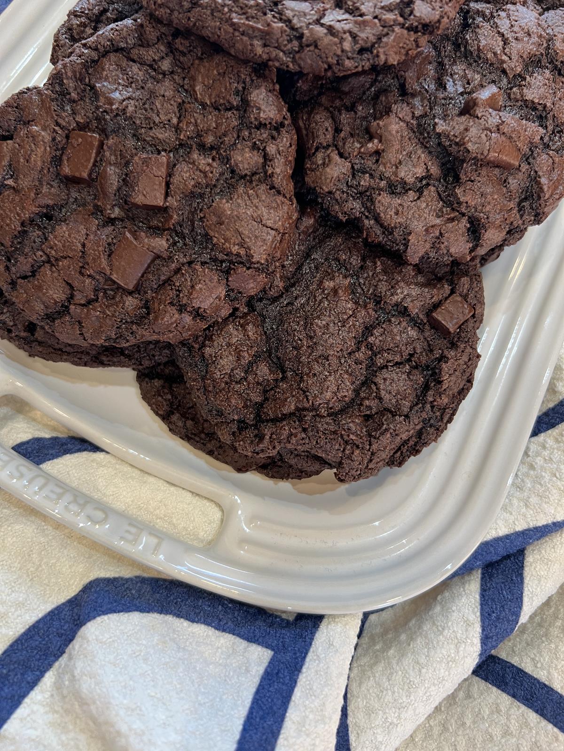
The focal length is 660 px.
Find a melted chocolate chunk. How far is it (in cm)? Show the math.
Pixel: (130, 261)
Edges: (126, 288), (132, 235)
Size in pixels = √((132 − 126)² + (288 − 235)²) = 53 px
Physical size ≈ 1.5 cm
Distance from the camera = focal length × physical size ÷ size in pixels = 660 × 1.5 ÷ 53 = 18.7 cm
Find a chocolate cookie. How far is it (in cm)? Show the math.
Pixel: (332, 366)
Edges: (169, 426), (482, 306)
Size in pixels = √((482 − 169)² + (426 − 306)²) = 335 px
Physical size ≈ 10.0 cm
Distance from the camera = focal length × physical size ÷ size in pixels = 660 × 10.0 ÷ 335 = 19.7 cm
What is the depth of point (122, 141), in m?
0.17
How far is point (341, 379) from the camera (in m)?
0.19
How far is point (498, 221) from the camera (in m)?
0.18
